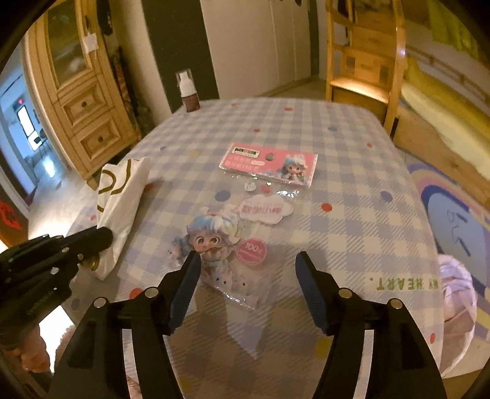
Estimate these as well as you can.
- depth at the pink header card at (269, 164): 19 centimeters
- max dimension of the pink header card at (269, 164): 10 centimeters
